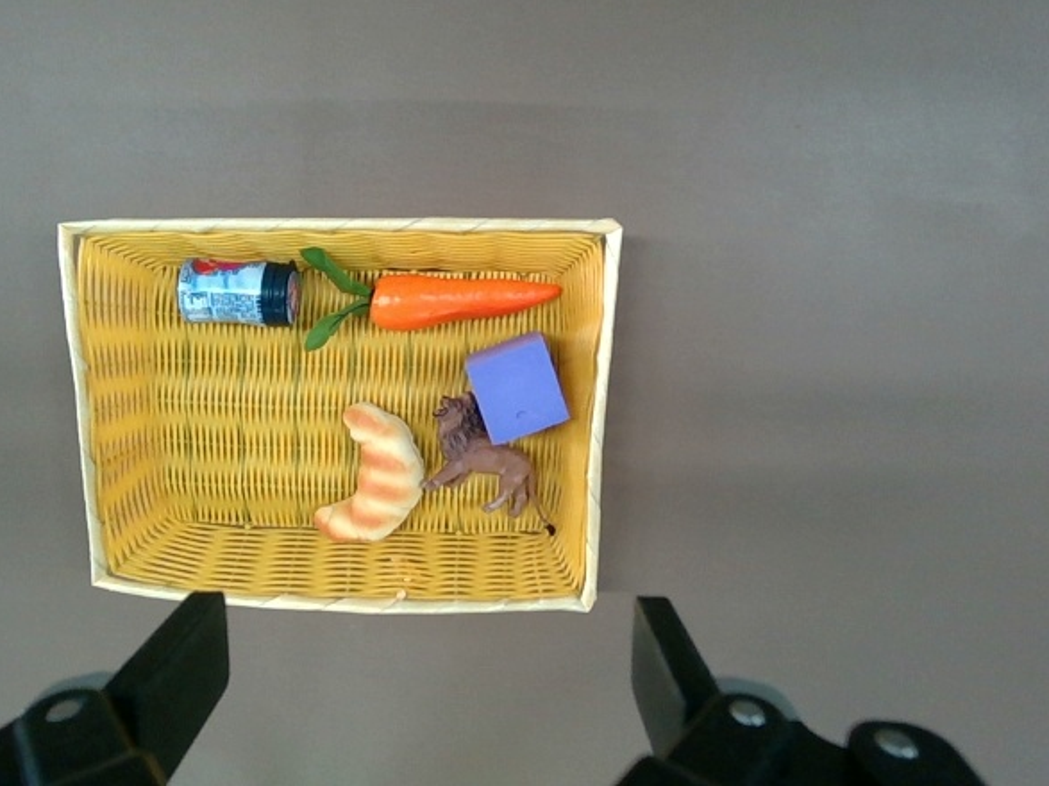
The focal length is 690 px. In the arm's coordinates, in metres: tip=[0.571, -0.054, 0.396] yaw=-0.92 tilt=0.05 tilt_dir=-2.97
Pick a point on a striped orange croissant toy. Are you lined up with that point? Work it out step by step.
Striped orange croissant toy: at (390, 477)
Spot straight below the gripper: (474, 368)
Offset right in the picture ≈ -0.067 m
Offset up in the picture ≈ -0.088 m
Picture right, in the arm's axes = (cos(yaw), sin(yaw)) = (cos(-0.92), sin(-0.92)) = (0.606, -0.796)
Picture up, in the arm's axes = (-sin(yaw), cos(yaw)) = (0.796, 0.606)
Move = offset right * picture right + offset up * picture up = -0.067 * (0.606, -0.796) + (-0.088) * (0.796, 0.606) = (-0.111, 0.000) m
Goal = tip + move = (0.571, -0.054) + (-0.111, 0.000) = (0.460, -0.054) m
Length of the move = sqrt((-0.111)^2 + 0.000^2) = 0.111 m
Lined up (within 0.02 m)? 0.111 >= 0.02, so no
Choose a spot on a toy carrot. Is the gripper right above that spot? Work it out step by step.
Toy carrot: at (404, 302)
Spot straight below the gripper: (474, 368)
Offset right in the picture ≈ -0.051 m
Offset up in the picture ≈ 0.047 m
Picture right, in the arm's axes = (cos(yaw), sin(yaw)) = (cos(-0.92), sin(-0.92)) = (0.606, -0.796)
Picture up, in the arm's axes = (-sin(yaw), cos(yaw)) = (0.796, 0.606)
Move = offset right * picture right + offset up * picture up = -0.051 * (0.606, -0.796) + 0.047 * (0.796, 0.606) = (0.007, 0.069) m
Goal = tip + move = (0.571, -0.054) + (0.007, 0.069) = (0.578, 0.015) m
Length of the move = sqrt(0.007^2 + 0.069^2) = 0.069 m
Lined up (within 0.02 m)? 0.069 >= 0.02, so no
